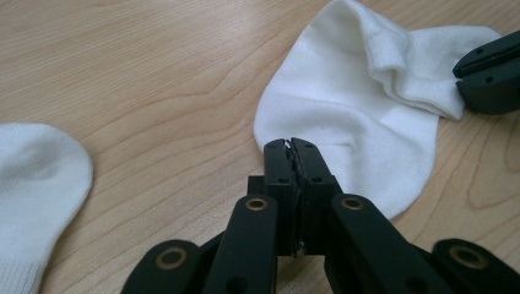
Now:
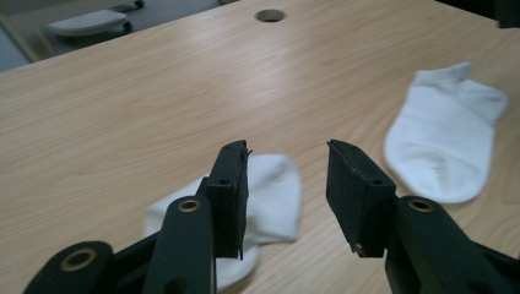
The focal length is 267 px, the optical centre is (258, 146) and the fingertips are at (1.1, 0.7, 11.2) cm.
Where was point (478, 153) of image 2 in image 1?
[421, 117]
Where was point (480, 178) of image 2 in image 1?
[423, 165]
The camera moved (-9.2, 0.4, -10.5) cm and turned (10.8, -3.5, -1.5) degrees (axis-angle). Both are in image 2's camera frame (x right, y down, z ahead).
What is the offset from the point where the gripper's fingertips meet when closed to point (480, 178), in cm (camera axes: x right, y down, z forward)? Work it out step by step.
In image 1: (423, 165)
Lens distortion: small
With the camera's turn undone = (423, 165) rotated by (-10.8, 3.5, 1.5) degrees = (451, 224)
Parallax in y = 224 - 178 = 46 px
Pixels from centre = 224 - 146 = 78 px
Depth = (focal length * move down - pixels from centre * move ahead) / parallax = (267 * 0.4 - 78 * (-10.5)) / 46 = (106.8 - (-819)) / 46 = 925.8 / 46 = 20.1 cm
Right of the camera ~ 16.9 cm
Down from the camera ~ 2.4 cm
Offset = (right, down, depth) - fingertips = (16.9, 2.4, 20.1) - (1.1, 0.7, 11.2) = (15.8, 1.7, 8.9) cm
Would closing now pinch that exact spot? no
